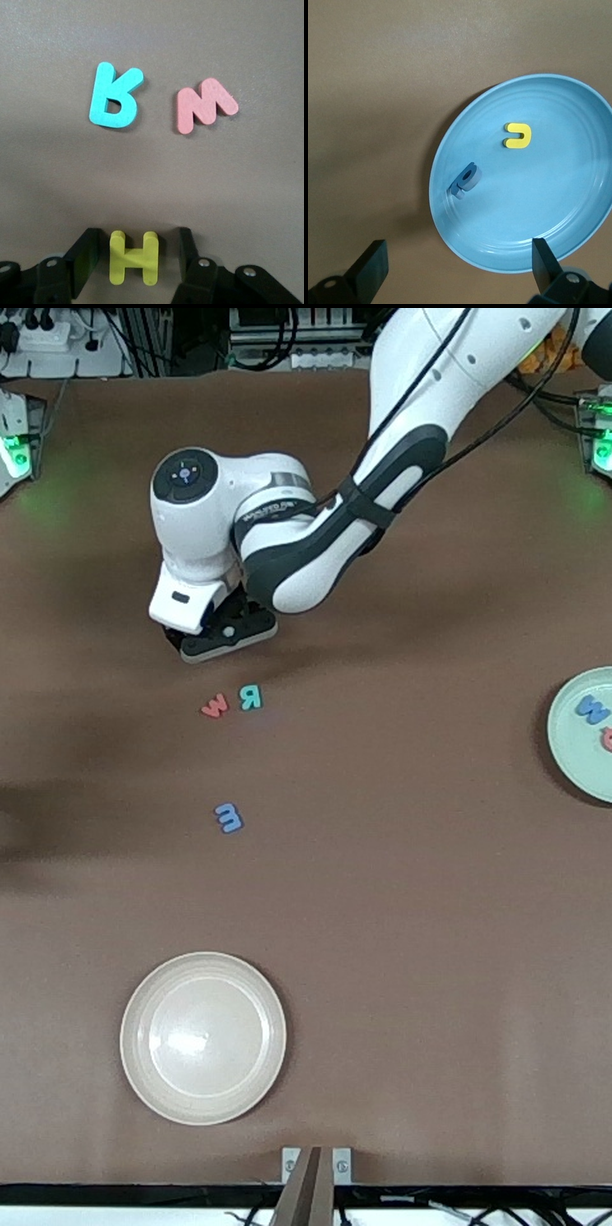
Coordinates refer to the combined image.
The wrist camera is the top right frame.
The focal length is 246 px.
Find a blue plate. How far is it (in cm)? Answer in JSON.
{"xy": [589, 209], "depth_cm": 26.5}
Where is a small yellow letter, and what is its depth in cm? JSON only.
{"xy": [526, 135], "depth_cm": 22.6}
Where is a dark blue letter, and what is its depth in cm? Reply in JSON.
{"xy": [465, 181], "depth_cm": 21.2}
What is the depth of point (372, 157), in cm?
20.7
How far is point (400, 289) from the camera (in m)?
0.250
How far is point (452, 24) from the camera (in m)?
0.194
